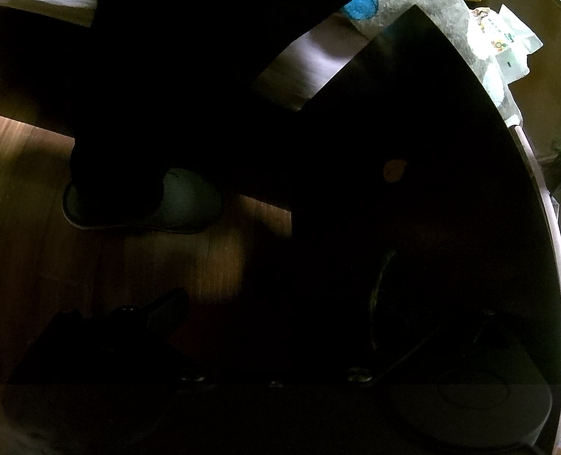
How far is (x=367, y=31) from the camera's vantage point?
244 millimetres

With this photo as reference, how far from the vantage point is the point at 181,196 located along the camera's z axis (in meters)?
0.397

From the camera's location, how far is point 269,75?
28.4cm

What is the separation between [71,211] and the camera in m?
0.327

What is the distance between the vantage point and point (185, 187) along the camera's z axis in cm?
40.2

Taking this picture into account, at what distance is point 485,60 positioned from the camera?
281 mm

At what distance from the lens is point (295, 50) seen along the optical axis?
261 millimetres
